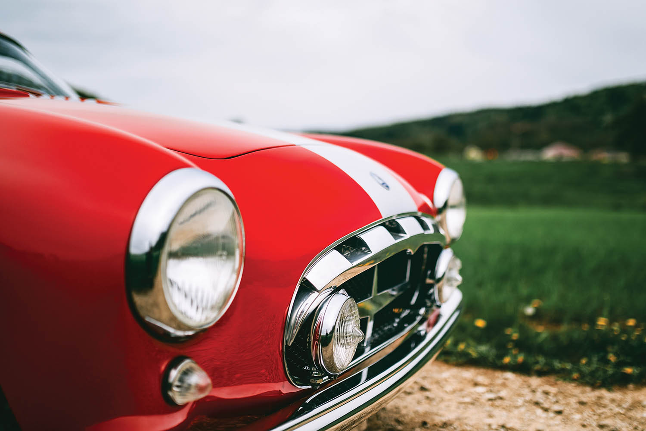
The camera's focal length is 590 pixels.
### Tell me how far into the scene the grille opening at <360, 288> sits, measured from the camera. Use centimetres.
99.1

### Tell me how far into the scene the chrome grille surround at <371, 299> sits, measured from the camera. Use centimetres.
100.3

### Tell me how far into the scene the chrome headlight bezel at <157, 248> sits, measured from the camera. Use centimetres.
68.0

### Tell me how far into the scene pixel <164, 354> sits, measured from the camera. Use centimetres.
71.3

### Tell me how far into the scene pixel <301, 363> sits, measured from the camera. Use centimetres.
85.7

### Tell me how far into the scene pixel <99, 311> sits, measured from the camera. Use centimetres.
67.8

